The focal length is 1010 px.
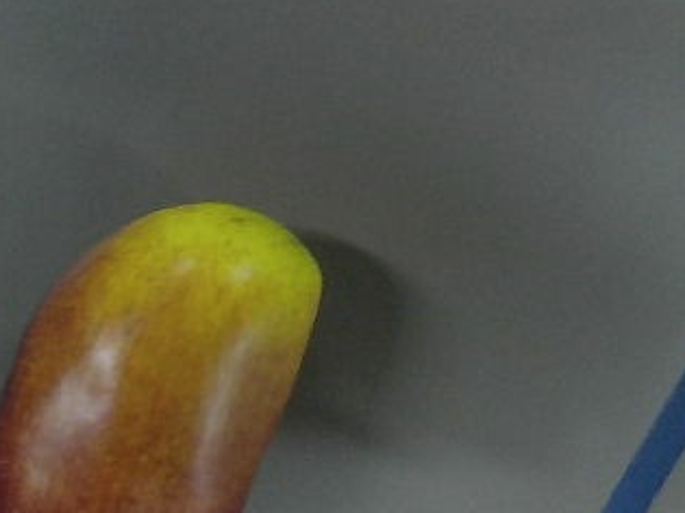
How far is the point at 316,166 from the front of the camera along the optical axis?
252mm

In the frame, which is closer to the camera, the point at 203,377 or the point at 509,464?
the point at 203,377

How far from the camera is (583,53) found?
0.816 feet

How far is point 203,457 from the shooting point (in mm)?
209

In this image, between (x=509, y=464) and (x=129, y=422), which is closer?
(x=129, y=422)

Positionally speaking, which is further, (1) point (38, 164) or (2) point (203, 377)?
(1) point (38, 164)

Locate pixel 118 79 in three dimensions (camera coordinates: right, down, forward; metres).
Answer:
(-0.056, -0.044, 0.250)

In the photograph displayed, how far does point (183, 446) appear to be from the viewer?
0.207m

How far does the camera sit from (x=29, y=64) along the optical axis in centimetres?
25.0

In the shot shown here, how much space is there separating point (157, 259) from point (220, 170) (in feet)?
0.156

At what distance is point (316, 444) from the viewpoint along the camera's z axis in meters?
0.261

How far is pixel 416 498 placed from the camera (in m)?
0.262

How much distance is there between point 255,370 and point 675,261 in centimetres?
10.8

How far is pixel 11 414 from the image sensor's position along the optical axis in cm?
21.2

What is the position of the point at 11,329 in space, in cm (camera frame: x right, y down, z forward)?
(-8.7, 1.9, 25.8)

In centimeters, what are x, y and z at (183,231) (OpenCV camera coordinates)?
(-3.4, -0.5, 21.5)

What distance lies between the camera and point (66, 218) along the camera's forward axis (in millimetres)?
254

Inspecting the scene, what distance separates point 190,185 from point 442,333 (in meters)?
0.073

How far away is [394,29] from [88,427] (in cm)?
11.9

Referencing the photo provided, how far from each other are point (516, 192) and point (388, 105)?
3.8 centimetres
